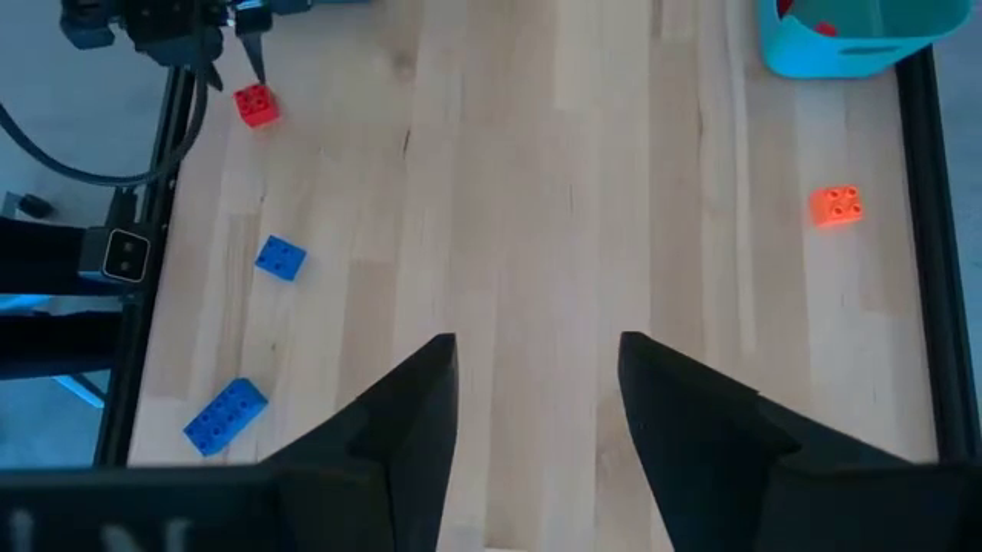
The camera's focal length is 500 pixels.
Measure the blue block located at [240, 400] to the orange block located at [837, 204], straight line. About 57.1 centimeters.
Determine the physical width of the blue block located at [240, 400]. Around 3.6 centimeters across.
